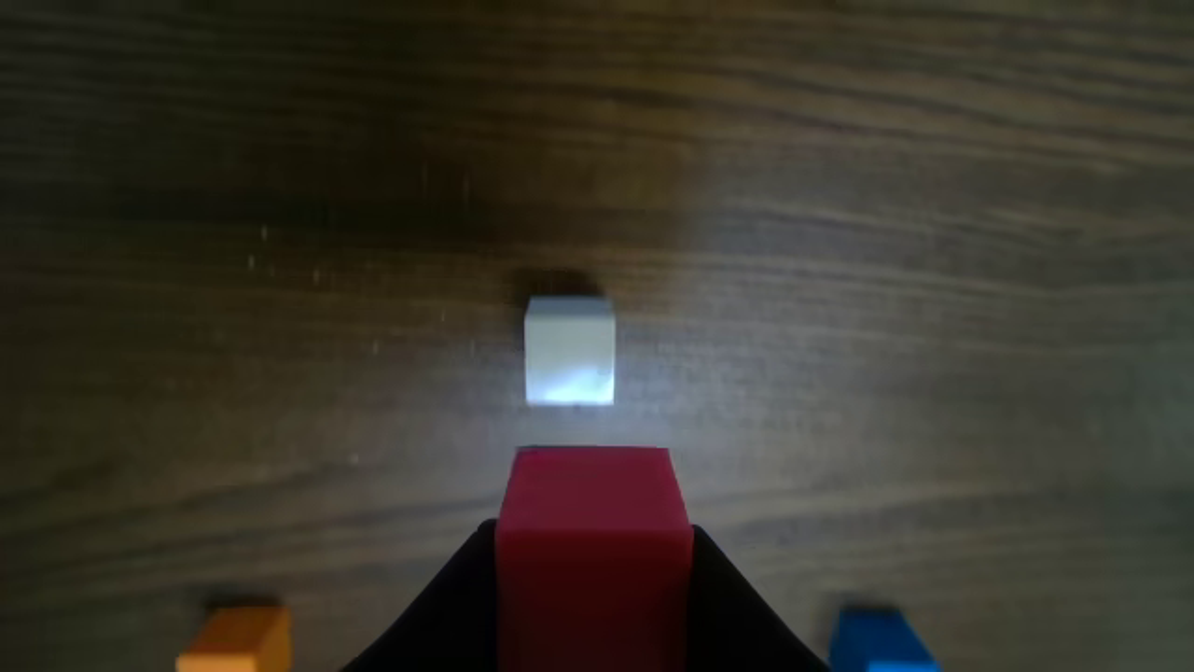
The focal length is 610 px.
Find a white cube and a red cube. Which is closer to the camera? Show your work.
White cube: at (568, 350), depth ≈ 17.6 cm
Red cube: at (596, 514), depth ≈ 8.3 cm
Compare the depths: 8.3 < 17.6
Closer: red cube
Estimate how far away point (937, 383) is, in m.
0.208
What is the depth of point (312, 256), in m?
0.190
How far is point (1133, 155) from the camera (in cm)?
19.0
